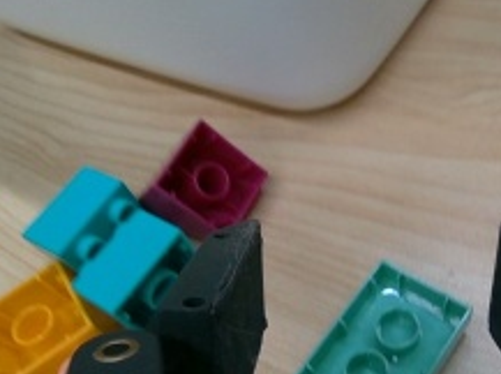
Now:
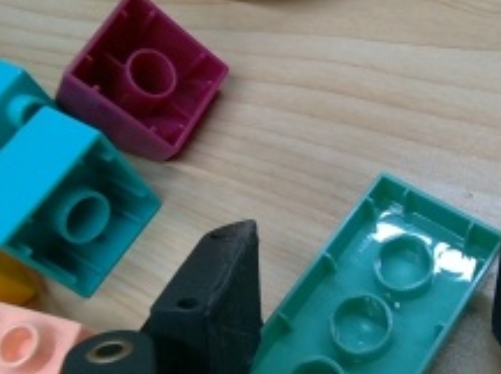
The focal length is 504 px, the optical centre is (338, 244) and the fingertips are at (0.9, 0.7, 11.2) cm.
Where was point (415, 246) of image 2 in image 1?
[406, 315]
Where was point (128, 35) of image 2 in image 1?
[195, 153]
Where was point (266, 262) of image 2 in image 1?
[296, 324]
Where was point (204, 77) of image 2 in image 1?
[249, 179]
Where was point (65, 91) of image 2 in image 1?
[151, 197]
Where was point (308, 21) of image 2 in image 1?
[327, 133]
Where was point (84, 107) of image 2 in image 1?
[163, 207]
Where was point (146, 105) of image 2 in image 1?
[206, 203]
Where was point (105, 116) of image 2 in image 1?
[178, 214]
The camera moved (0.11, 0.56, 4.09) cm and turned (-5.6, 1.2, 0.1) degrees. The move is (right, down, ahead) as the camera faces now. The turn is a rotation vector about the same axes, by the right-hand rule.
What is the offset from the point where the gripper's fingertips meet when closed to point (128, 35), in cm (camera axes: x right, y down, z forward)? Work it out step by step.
In image 1: (195, 153)
Lens distortion: small
Without the rotation = (195, 153) rotated by (5.6, -1.2, -0.1) degrees = (180, 101)
Parallax in y = 101 - 35 = 66 px
Pixels from centre = 101 - 244 = -143 px
Depth = (focal length * move down - pixels from centre * move ahead) / parallax = (504 * 0.56 - (-143) * 4.09) / 66 = (282.24 - (-584.87)) / 66 = 867.11 / 66 = 13.1 cm
Right of the camera = (x - centre x) * depth / focal length = (128 - 338) * 13.1 / 504 = -5.5 cm
Down from the camera = (y - centre y) * depth / focal length = (35 - 244) * 13.1 / 504 = -5.4 cm
Offset = (right, down, depth) - fingertips = (-5.5, -5.4, 13.1) - (0.9, 0.7, 11.2) = (-6.4, -6.1, 1.9) cm
If I closed now, would that point be between the fingertips? no
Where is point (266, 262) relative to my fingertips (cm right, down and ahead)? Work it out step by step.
In image 1: (296, 324)
Lens distortion: small
Without the rotation = (296, 324) rotated by (5.6, -1.2, -0.1) degrees = (286, 274)
Parallax in x = 286 - 266 = 20 px
Pixels from centre = 286 - 338 = -52 px
Depth = (focal length * move right - pixels from centre * move ahead) / parallax = (504 * 0.11 - (-52) * 4.09) / 20 = (55.44 - (-212.68)) / 20 = 268.12 / 20 = 13.4 cm
Right of the camera = (x - centre x) * depth / focal length = (266 - 338) * 13.4 / 504 = -1.9 cm
Down from the camera = (y - centre y) * depth / focal length = (262 - 244) * 13.4 / 504 = 0.5 cm
Offset = (right, down, depth) - fingertips = (-1.9, 0.5, 13.4) - (0.9, 0.7, 11.2) = (-2.8, -0.2, 2.2) cm
If I closed now, would that point be between the fingertips? no
